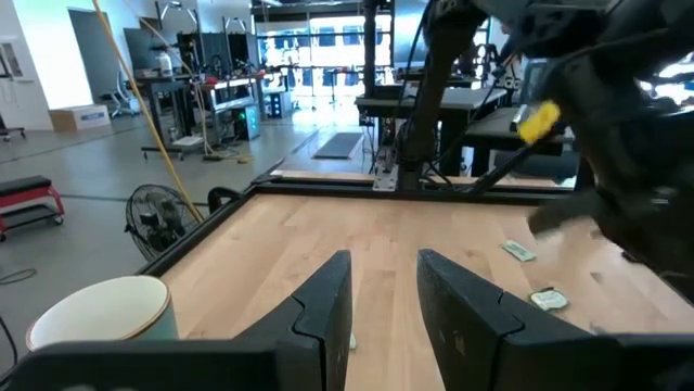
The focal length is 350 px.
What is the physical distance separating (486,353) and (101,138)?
6.416m

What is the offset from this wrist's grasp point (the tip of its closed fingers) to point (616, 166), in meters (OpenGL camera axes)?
(0.190, 0.043, -0.151)

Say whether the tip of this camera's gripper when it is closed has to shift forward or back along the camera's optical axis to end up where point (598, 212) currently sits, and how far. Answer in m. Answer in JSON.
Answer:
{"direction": "forward", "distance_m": 0.132}

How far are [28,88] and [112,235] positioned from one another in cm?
434.2

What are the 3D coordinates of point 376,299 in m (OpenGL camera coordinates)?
(0.036, -0.133, -0.466)

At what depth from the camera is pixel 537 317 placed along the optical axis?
6.3 centimetres

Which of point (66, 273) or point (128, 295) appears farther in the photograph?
point (66, 273)

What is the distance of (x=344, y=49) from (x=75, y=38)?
13.555 feet

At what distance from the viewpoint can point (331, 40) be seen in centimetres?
491.4

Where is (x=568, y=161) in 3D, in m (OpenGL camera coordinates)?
(0.668, 0.116, -1.063)

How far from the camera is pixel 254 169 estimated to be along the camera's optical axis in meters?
3.840

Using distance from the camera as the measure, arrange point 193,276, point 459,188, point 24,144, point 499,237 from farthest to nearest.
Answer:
point 24,144, point 459,188, point 499,237, point 193,276

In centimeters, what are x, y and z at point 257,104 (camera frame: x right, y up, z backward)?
(-136.6, 139.5, -518.7)

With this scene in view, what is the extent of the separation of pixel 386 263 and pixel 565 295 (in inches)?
9.72

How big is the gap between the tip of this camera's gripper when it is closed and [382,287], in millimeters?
398

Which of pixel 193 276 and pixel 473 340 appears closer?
pixel 473 340

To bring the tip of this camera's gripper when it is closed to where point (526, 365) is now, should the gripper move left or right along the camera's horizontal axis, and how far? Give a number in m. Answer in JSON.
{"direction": "right", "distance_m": 0.016}

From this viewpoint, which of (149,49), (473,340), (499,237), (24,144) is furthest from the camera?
(24,144)

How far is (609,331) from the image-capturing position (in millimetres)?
401

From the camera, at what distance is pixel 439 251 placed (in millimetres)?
578

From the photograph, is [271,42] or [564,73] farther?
[271,42]

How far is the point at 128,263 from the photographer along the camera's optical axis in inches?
84.85

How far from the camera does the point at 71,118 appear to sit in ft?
17.523

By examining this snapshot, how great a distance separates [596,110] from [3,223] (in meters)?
3.519

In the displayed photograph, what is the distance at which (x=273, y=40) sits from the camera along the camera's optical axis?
4993 millimetres

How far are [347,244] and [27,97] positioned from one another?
673.0 centimetres

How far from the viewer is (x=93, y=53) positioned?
5486 millimetres
